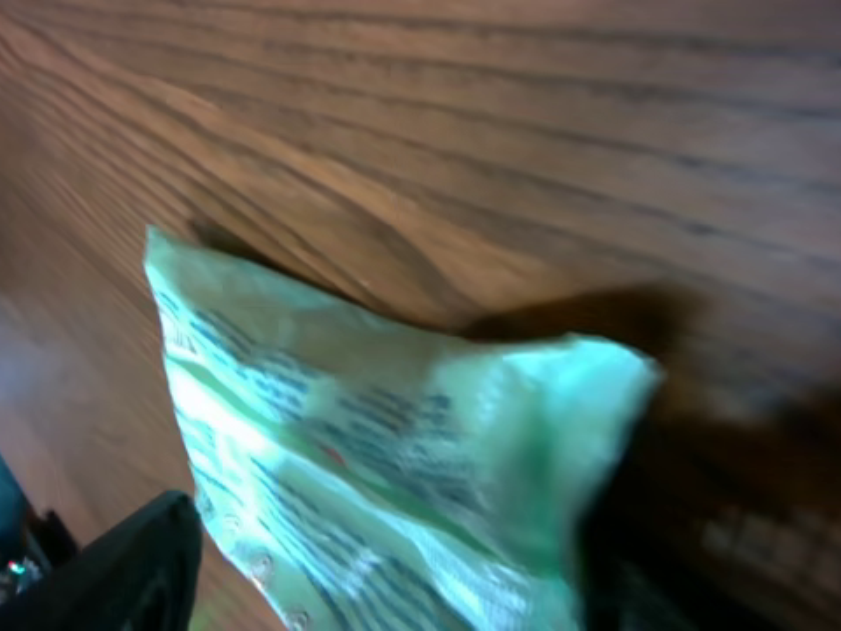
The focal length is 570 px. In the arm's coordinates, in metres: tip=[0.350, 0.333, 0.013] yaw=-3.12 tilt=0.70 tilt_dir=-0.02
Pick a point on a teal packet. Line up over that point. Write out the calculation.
Teal packet: pixel (403, 449)
Going straight down, the gripper lands at: (400, 508)
Gap right in the picture ≈ -0.002 m
Gap up in the picture ≈ 0.010 m
Picture right, in the arm's axes = (cos(yaw), sin(yaw)) = (cos(-3.12), sin(-3.12)) = (-1.000, -0.022)
Picture up, in the arm's axes = (-sin(yaw), cos(yaw)) = (0.022, -1.000)
Move = gap right × picture right + gap up × picture up = -0.002 × (-1.000, -0.022) + 0.010 × (0.022, -1.000) = (0.002, -0.010) m
Target = tip + move = (0.350, 0.333) + (0.002, -0.010) = (0.352, 0.323) m
Length of the move = √(0.002² + (-0.010)²) = 0.010 m
Already lined up (within 0.02 m)? 0.010 < 0.02, so yes
